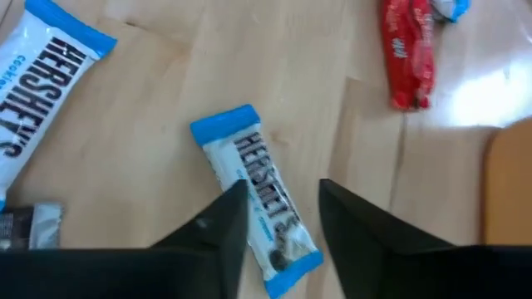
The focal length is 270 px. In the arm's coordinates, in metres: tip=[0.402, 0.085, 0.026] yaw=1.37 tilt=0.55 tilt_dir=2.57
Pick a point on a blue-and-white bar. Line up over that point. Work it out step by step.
Blue-and-white bar: at (258, 195)
Where the gripper would land: (275, 193)
Gap right in the image ≈ -0.008 m
Gap up in the image ≈ -0.001 m
Image right, in the arm's axes = (cos(yaw), sin(yaw)) = (cos(1.37), sin(1.37)) = (0.199, 0.980)
Image up, in the arm's axes = (-sin(yaw), cos(yaw)) = (-0.980, 0.199)
Move = gap right * image right + gap up * image up = -0.008 * (0.199, 0.980) + (-0.001) * (-0.980, 0.199) = (-0.001, -0.008) m
Target = tip + move = (0.402, 0.085) + (-0.001, -0.008) = (0.401, 0.077) m
Length of the move = sqrt((-0.001)^2 + (-0.008)^2) = 0.008 m
Lined up already (within 0.02 m)? 0.008 < 0.02, so yes
